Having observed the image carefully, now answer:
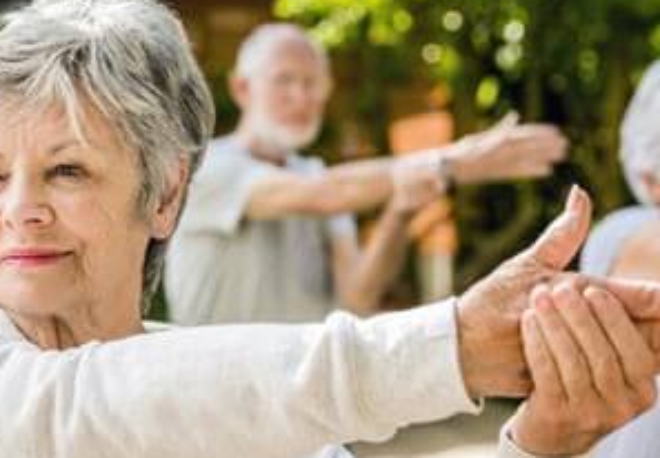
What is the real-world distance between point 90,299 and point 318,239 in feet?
8.68

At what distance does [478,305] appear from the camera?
1.51 meters

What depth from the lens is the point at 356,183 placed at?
13.3 ft

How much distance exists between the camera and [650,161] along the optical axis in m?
3.41

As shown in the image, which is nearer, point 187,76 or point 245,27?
point 187,76

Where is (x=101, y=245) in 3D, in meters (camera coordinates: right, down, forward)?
(-0.22, 0.02, 1.88)

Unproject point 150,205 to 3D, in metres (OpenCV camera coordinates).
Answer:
(-0.18, -0.02, 1.92)

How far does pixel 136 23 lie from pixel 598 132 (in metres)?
7.94

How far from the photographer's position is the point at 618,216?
3363 millimetres

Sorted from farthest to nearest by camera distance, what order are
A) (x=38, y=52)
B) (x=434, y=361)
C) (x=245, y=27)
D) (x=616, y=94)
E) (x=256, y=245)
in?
(x=245, y=27)
(x=616, y=94)
(x=256, y=245)
(x=38, y=52)
(x=434, y=361)

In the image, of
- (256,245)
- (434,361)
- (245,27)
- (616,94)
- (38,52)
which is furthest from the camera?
(245,27)

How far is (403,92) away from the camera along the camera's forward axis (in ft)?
35.4

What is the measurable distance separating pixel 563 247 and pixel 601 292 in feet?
0.19

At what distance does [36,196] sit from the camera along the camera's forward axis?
5.95 ft

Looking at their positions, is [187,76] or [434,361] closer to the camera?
[434,361]

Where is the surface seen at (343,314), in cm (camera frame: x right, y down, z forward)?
(1, 7, 156)

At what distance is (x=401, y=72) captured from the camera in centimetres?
1013

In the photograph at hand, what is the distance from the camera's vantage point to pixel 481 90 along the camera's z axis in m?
9.84

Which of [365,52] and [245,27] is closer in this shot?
[365,52]

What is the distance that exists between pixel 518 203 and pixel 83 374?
29.3 ft

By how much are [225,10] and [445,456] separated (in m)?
4.35

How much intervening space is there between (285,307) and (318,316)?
3.9 inches

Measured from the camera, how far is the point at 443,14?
30.4ft
